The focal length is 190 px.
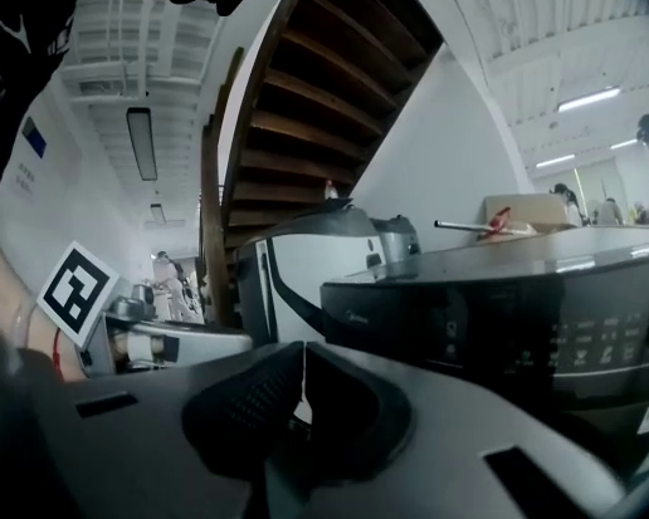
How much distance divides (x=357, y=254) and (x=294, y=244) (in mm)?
226

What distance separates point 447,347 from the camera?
18.6cm

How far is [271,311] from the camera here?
724mm

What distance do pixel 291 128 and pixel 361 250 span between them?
104.6cm

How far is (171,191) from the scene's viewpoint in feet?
8.80

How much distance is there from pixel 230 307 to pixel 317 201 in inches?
50.15

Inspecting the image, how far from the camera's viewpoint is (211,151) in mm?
1395

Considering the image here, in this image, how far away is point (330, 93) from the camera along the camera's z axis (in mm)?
1128

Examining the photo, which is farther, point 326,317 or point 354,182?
point 354,182

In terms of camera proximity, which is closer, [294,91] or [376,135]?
[294,91]

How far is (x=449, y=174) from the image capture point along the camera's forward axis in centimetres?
131.0

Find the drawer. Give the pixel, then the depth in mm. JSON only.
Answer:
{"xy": [401, 316], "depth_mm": 228}

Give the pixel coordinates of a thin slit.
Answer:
(303, 353)

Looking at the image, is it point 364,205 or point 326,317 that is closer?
point 326,317

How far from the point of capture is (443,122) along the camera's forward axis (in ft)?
4.04

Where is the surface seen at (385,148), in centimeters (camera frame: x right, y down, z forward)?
(59.2, -103.6, 160.8)

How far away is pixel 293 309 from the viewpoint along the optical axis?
0.66m

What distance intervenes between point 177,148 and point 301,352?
2903mm

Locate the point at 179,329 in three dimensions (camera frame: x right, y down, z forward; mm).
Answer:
(-111, 56, 119)
